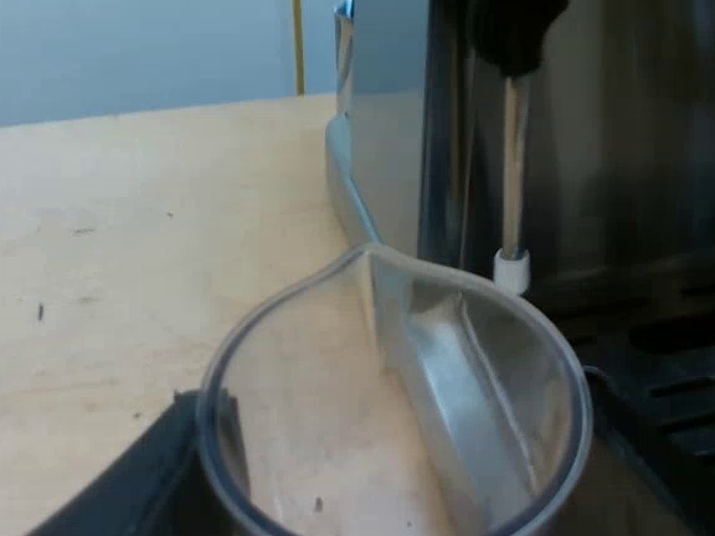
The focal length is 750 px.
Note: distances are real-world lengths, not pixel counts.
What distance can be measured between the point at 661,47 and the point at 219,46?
78.8cm

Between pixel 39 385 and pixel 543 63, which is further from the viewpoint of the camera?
pixel 39 385

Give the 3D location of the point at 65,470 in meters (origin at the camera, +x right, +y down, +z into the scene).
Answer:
(-0.123, 0.086, 0.321)

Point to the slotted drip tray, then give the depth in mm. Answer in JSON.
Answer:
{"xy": [694, 381], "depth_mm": 282}

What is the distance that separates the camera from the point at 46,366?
14.44 inches

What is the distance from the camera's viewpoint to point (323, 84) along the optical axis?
1.030m

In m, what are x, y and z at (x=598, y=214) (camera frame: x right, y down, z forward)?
(0.098, -0.022, 0.304)

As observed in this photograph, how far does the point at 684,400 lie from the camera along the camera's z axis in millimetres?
274

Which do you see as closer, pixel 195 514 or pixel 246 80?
pixel 195 514

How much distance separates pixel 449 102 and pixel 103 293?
9.15 inches

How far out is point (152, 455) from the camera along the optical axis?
94 millimetres

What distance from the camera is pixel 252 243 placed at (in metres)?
0.439

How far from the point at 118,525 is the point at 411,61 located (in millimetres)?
222

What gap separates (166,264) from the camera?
0.425 meters

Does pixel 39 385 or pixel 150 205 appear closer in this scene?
pixel 39 385

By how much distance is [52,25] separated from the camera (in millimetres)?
918

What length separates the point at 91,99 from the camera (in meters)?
0.976

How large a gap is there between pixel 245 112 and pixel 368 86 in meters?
0.238

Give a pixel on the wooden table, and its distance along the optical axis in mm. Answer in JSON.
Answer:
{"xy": [123, 245], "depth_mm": 439}
